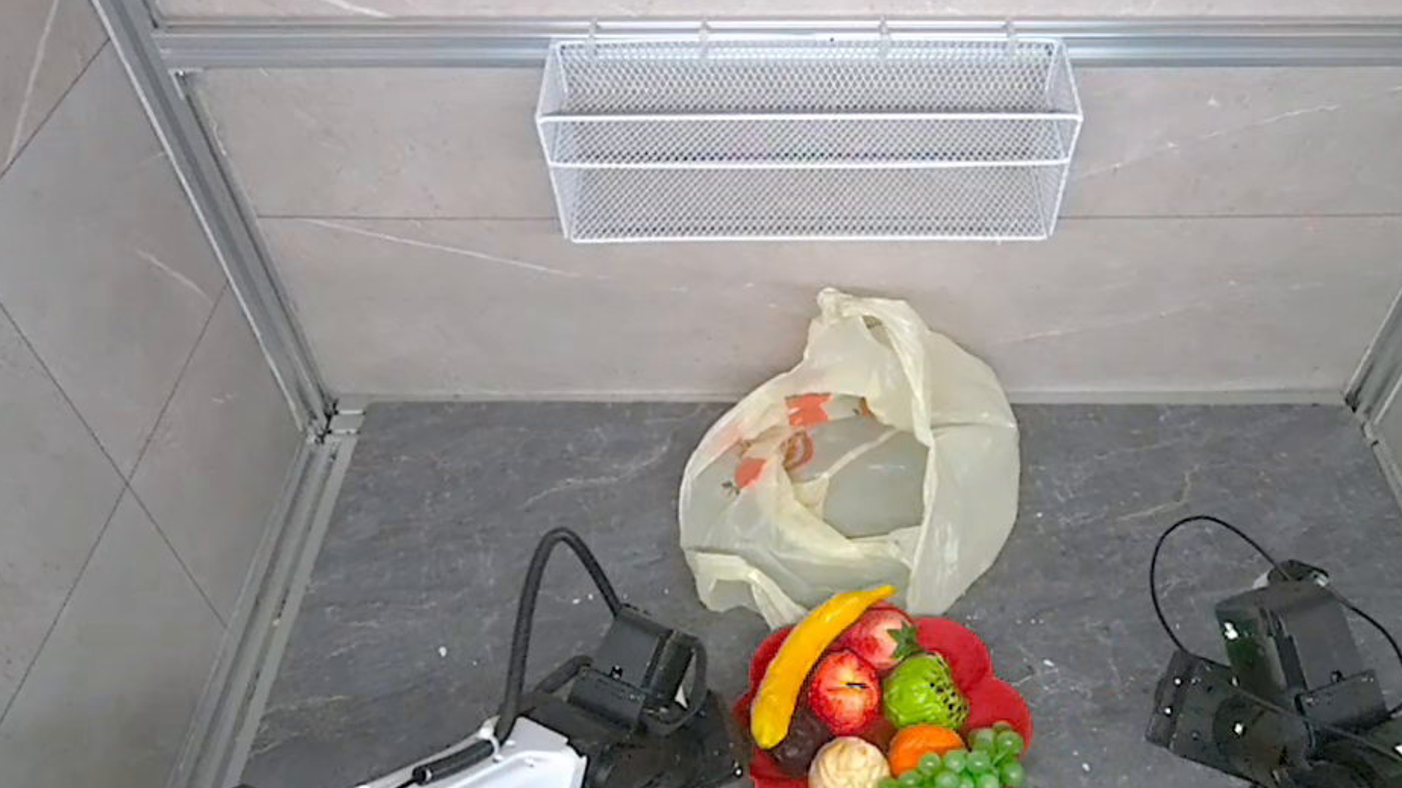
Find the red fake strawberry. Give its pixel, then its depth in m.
(884, 635), 0.946 m
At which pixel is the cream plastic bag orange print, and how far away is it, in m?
(882, 459), 1.172 m
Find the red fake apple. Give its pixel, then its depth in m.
(844, 694), 0.927 m
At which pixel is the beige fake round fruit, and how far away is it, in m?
(838, 775), 0.875 m
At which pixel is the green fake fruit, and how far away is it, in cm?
(922, 690), 92.6 cm
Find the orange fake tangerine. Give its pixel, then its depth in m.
(907, 746), 0.902 m
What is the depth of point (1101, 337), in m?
1.20
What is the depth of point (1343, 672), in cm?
60.4
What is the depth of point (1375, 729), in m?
0.58
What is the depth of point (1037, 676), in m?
1.01
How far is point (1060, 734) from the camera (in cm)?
97.5
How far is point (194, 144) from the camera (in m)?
0.98
